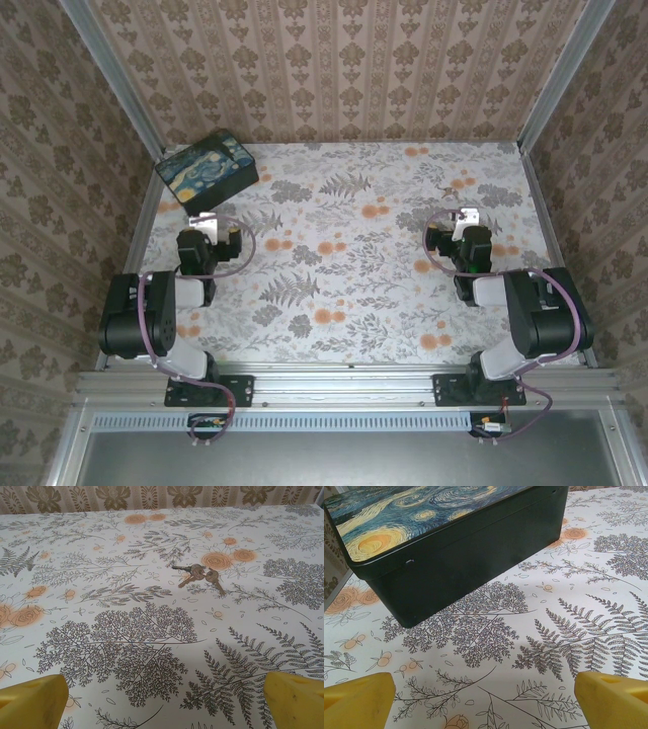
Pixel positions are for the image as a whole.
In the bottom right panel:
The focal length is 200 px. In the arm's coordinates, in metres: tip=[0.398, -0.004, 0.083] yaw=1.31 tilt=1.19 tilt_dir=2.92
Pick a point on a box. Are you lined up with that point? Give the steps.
Box: at (450, 562)
Going straight down, the gripper lands at: (500, 716)
Offset right in the image ≈ -0.038 m
Offset up in the image ≈ 0.117 m
Image right, in the arm's axes = (cos(yaw), sin(yaw)) = (cos(1.31), sin(1.31)) = (0.258, 0.966)
Image up, in the arm's axes = (-sin(yaw), cos(yaw)) = (-0.966, 0.258)
Move = offset right × image right + offset up × image up = -0.038 × (0.258, 0.966) + 0.117 × (-0.966, 0.258) = (-0.123, -0.007) m
Target = tip + move = (0.398, -0.004) + (-0.123, -0.007) = (0.275, -0.011) m
Distance to move = √((-0.123)² + (-0.007)²) = 0.123 m
Lined up (within 0.02 m)? 0.123 ≥ 0.02, so no
